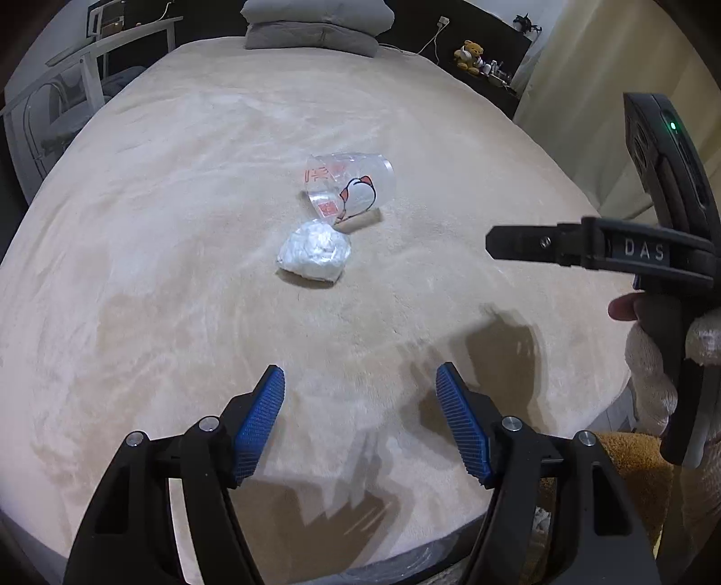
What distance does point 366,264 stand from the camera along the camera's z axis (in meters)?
0.263

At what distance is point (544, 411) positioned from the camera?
0.246 m

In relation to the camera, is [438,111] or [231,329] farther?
[438,111]

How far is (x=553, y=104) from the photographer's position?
113.2cm

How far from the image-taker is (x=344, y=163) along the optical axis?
237 millimetres

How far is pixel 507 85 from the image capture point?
1342 millimetres

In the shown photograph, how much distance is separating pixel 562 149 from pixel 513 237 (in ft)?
5.865

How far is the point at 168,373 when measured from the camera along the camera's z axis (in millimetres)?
159

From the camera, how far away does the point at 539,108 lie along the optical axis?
1.249 m

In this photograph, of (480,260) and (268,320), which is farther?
(480,260)

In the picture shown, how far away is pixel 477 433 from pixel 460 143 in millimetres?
576

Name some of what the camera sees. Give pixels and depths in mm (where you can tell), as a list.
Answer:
- beige bed cover [180, 270]: 204 mm
- clear plastic cup [349, 189]
- teddy bear [471, 56]

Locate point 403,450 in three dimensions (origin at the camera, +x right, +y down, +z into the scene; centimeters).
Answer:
(3.2, 11.7, 19.4)

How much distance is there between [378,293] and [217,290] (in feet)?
0.459

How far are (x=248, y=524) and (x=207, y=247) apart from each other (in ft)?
0.762

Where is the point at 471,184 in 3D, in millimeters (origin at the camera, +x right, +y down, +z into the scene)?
(173, -187, 397)

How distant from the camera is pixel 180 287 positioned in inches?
7.74

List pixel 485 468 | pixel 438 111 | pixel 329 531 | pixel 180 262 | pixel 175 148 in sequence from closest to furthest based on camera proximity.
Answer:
pixel 485 468 < pixel 329 531 < pixel 180 262 < pixel 175 148 < pixel 438 111
